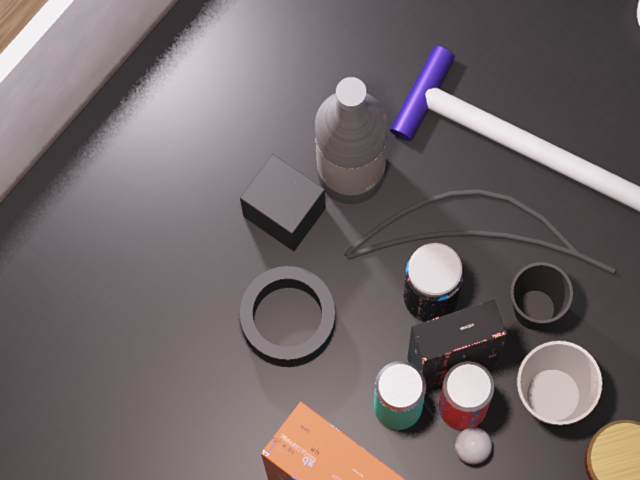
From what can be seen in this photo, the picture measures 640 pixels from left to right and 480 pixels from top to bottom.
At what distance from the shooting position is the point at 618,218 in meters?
2.509

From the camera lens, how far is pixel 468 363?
7.671 feet

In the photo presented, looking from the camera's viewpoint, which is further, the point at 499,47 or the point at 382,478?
the point at 499,47

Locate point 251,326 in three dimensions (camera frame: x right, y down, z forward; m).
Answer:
(-0.074, 0.094, 2.437)

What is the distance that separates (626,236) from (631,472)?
27.2cm

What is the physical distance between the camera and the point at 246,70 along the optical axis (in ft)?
8.385

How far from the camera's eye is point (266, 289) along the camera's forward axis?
97.03 inches

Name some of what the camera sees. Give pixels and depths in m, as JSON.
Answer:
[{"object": "ball", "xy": [473, 445], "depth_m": 2.411}]

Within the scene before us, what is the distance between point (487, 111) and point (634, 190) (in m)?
0.190

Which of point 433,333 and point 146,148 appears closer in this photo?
point 433,333

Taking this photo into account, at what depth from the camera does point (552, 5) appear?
8.429 ft

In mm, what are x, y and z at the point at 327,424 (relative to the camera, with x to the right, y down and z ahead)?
(7, 182, 2215)

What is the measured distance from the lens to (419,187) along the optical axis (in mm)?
2521

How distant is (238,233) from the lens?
8.238 feet

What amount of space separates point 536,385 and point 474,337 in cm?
19.4

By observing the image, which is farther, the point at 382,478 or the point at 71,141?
the point at 71,141

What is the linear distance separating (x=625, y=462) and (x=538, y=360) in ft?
0.470

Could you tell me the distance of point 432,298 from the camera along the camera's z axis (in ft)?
7.760
